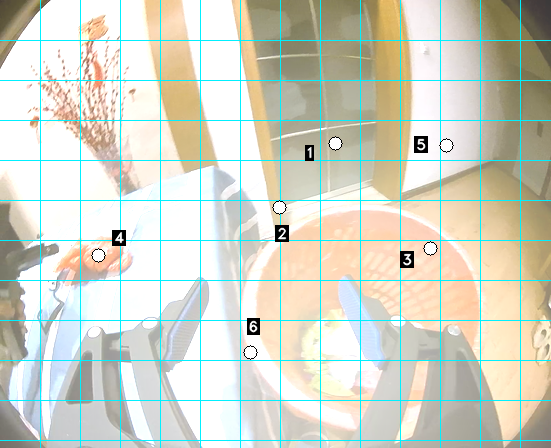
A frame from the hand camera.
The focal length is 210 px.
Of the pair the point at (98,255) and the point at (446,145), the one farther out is the point at (446,145).
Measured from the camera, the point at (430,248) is 24 centimeters away.
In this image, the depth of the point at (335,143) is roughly 139 centimeters.
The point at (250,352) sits 16 centimeters from the camera.
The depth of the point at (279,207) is 118 centimeters.
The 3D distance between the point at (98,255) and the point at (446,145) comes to 224 centimeters.
